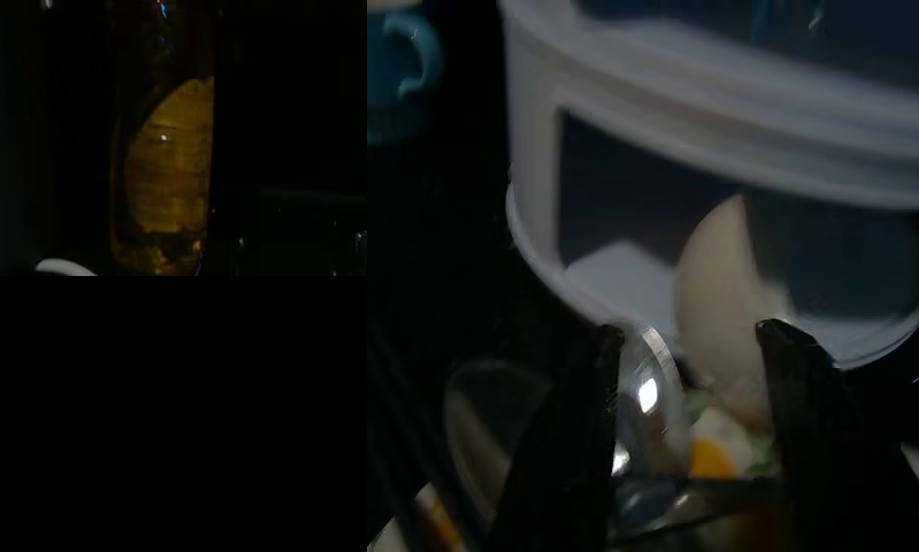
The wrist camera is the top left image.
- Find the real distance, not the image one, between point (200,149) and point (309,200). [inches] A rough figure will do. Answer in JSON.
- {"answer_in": 5}
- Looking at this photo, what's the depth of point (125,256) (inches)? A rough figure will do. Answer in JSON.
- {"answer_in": 17}
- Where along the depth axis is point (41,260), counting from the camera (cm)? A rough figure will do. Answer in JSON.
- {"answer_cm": 42}
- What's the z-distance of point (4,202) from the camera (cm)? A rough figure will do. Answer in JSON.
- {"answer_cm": 39}
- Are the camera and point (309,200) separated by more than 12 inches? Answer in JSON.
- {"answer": true}
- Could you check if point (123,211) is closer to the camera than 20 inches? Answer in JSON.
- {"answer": true}
